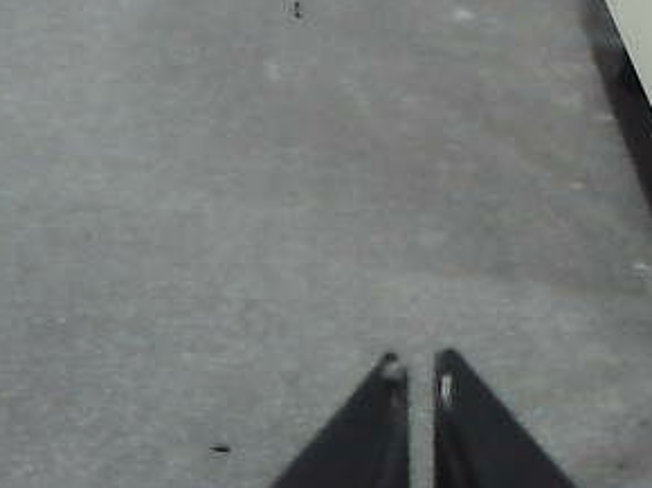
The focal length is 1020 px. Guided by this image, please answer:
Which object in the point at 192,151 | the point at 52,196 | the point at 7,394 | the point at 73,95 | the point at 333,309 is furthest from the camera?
the point at 73,95

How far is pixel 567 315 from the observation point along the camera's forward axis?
0.308m

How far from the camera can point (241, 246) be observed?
0.324 meters

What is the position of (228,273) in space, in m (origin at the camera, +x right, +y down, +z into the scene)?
(-0.029, 0.009, 0.314)

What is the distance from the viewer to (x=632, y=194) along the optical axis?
0.360 m

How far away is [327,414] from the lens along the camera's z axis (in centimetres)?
27.3

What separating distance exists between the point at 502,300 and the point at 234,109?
0.442ft

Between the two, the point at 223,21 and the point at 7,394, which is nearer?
the point at 7,394

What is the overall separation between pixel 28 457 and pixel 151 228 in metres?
0.091

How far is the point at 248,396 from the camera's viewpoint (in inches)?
10.89

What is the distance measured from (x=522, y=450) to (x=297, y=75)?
1.085 feet

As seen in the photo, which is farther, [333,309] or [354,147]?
[354,147]

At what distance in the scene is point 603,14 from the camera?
18.72 inches

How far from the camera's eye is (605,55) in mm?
442

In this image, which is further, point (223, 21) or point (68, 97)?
point (223, 21)

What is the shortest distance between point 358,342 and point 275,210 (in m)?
0.066

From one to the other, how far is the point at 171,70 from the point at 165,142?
0.166 feet

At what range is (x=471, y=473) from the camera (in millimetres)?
91

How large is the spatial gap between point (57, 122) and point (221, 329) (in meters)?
0.122

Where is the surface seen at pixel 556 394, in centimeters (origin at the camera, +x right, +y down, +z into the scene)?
(6.4, 4.2, 28.4)

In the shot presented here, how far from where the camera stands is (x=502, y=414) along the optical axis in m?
0.100

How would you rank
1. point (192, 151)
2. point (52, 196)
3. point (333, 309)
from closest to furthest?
point (333, 309), point (52, 196), point (192, 151)

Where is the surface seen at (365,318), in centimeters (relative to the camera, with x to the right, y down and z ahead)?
(1.2, 2.2, 30.3)
